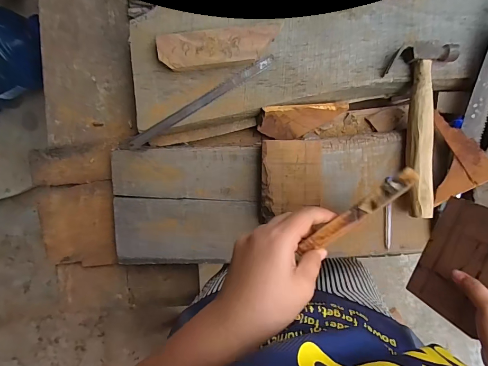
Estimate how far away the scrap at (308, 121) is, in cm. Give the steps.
Edges: (260, 116), (347, 111)
Actual size across the line of sight ≈ 16.0 cm
Size in the image = √((347 − 260)² + (116 − 111)²) = 87 px
Focal length ≈ 310 px
Depth = focal length × actual size ÷ size in the image = 310 × 16.0 ÷ 87 = 57.0 cm
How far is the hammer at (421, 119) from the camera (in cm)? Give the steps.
Edges: (443, 44), (414, 216)
Actual size across the line of sight ≈ 30.2 cm
Size in the image = √((443 − 414)² + (216 − 44)²) = 174 px
Depth = focal length × actual size ÷ size in the image = 310 × 30.2 ÷ 174 = 53.8 cm
